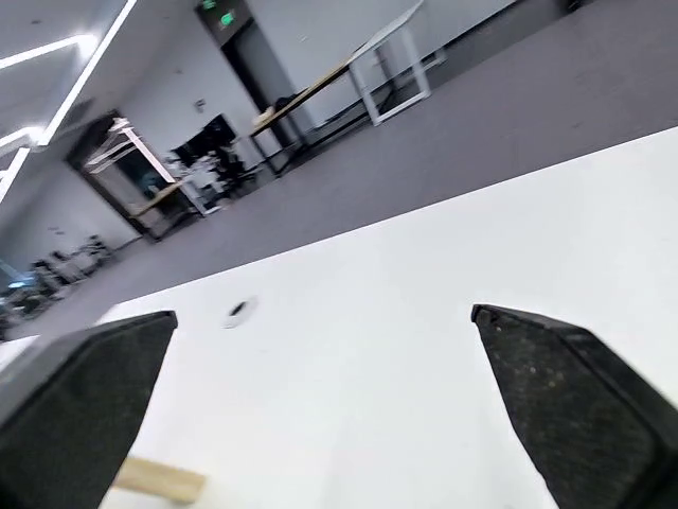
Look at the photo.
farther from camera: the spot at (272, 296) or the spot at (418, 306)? spot at (272, 296)
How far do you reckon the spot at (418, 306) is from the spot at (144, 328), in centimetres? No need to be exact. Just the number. 24
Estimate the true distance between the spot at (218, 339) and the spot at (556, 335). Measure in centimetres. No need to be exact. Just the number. 44
